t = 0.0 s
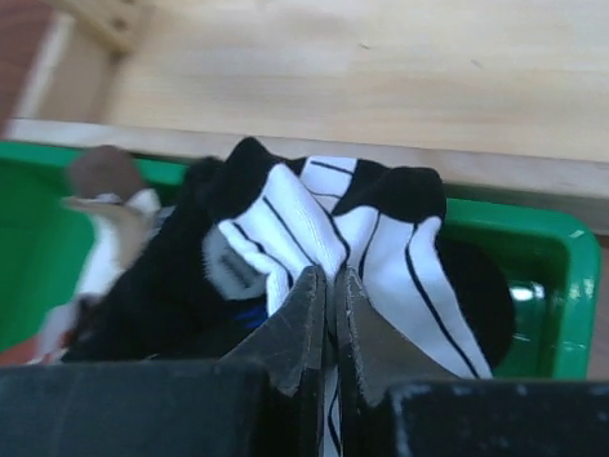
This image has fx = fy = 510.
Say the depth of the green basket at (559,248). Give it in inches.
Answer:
7.8
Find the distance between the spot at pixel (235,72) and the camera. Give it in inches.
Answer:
14.0
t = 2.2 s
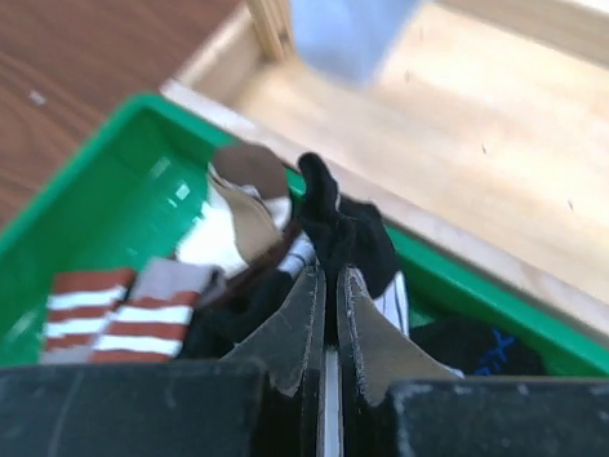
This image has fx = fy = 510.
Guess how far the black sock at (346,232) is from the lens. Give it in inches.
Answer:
5.9
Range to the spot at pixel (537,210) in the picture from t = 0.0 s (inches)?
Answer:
8.0
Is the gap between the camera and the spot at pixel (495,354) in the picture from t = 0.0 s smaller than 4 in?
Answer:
no
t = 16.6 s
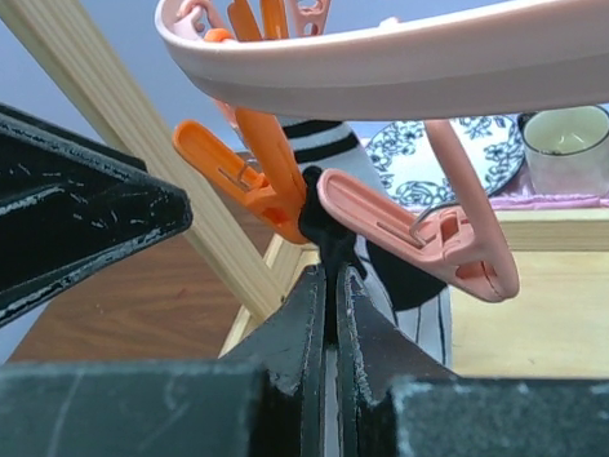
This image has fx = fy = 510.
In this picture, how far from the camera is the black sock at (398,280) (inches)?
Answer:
6.9
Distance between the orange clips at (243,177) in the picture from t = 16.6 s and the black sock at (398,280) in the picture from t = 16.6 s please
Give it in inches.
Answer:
2.5
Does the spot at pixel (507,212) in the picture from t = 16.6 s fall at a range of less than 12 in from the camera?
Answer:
no
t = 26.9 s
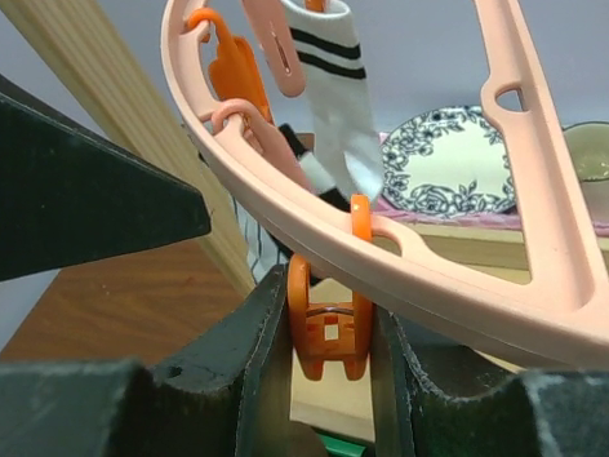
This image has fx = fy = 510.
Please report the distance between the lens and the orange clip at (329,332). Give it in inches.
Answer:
4.5
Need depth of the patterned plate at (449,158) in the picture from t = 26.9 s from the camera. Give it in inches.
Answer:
25.9
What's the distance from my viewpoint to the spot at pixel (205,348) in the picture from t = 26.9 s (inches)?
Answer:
3.5
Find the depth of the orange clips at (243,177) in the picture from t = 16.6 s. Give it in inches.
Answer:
6.7
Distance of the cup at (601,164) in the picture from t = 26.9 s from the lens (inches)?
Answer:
20.7
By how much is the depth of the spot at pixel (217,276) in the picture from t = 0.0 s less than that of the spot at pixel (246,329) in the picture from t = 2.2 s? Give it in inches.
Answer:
1.3
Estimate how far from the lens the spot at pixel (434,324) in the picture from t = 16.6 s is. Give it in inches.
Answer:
7.3
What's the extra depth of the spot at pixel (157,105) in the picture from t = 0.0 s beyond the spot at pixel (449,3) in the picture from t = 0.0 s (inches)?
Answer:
2.7
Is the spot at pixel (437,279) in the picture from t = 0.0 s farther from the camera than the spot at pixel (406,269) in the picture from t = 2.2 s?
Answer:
no
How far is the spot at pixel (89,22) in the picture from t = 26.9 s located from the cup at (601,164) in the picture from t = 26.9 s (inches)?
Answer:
19.9
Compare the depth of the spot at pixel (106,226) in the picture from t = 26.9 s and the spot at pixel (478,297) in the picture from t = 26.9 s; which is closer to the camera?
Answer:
spot at pixel (478,297) in the picture from t = 26.9 s
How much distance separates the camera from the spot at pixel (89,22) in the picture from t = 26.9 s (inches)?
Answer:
12.0
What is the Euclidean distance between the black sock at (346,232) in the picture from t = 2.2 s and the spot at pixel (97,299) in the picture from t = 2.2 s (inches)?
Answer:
10.4
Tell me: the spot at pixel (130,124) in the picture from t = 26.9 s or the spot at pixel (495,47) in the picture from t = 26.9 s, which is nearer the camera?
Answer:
spot at pixel (495,47) in the picture from t = 26.9 s
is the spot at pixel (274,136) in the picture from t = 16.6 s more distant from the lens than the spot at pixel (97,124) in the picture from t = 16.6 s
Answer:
no
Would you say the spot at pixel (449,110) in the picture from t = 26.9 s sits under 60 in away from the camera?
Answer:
yes
